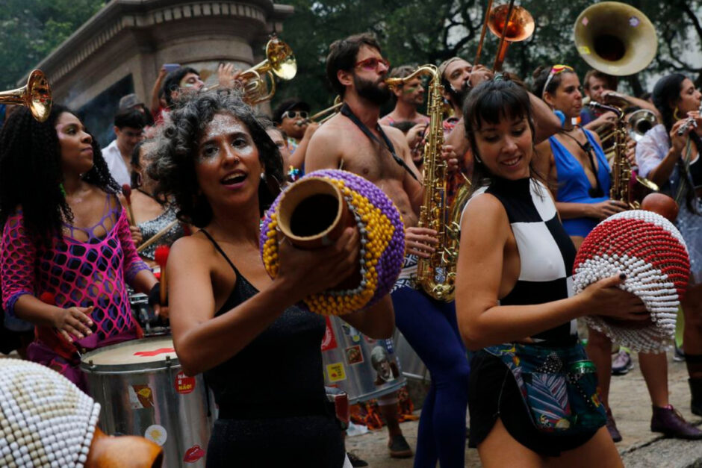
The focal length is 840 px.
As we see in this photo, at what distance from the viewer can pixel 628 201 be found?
582 cm

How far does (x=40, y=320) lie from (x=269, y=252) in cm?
215

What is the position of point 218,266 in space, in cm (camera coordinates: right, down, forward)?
(-38, 9, 241)

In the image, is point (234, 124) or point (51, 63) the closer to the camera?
point (234, 124)

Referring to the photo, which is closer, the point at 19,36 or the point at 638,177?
the point at 638,177

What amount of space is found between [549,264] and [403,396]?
3954 mm

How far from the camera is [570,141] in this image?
559cm

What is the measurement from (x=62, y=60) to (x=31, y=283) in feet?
26.1

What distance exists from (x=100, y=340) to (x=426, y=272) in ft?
5.81

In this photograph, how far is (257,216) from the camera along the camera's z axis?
2662mm

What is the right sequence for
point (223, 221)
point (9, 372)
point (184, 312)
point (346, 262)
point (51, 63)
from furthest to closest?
point (51, 63), point (223, 221), point (184, 312), point (346, 262), point (9, 372)

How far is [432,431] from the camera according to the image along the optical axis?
4.32m

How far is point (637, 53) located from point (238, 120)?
5.76m

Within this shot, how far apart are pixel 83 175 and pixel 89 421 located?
10.6 feet

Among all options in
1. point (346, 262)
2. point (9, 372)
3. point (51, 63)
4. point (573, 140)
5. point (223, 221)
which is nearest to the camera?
point (9, 372)

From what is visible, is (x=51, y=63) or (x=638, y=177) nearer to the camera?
(x=638, y=177)

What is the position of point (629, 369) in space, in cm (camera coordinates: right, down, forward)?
(254, 123, 762)

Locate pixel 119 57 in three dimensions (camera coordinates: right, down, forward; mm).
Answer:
(-2611, -1993, 9430)

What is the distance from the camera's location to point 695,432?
16.8 ft

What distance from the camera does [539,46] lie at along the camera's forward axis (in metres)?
22.8

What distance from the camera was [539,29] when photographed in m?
22.1

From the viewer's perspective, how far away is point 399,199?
500 cm

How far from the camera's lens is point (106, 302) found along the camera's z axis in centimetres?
384
